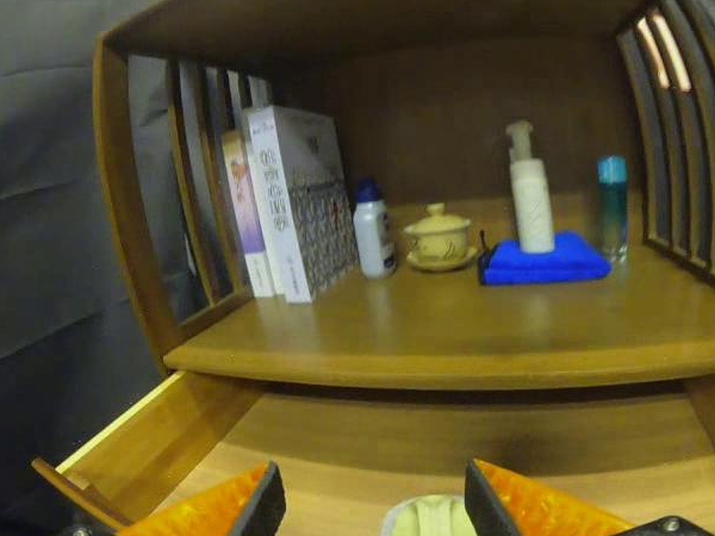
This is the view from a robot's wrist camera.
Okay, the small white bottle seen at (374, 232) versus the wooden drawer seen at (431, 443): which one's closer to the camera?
The wooden drawer.
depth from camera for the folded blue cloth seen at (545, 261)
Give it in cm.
About 37.0 centimetres.
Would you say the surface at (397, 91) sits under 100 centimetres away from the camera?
Yes.
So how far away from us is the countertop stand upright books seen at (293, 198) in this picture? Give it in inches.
About 16.0 inches.
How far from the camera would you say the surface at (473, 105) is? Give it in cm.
About 48.5 centimetres.
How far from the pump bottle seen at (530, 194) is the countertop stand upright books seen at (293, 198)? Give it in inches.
About 10.7 inches.
